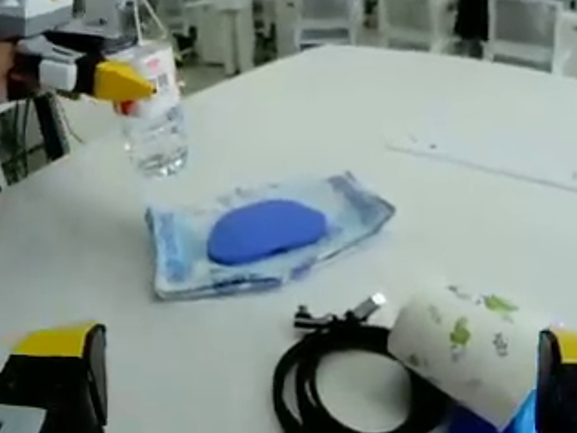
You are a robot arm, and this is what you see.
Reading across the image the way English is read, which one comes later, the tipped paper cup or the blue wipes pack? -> the tipped paper cup
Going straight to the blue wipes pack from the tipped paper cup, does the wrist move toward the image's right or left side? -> left
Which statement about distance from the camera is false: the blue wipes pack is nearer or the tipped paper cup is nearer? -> the blue wipes pack is nearer
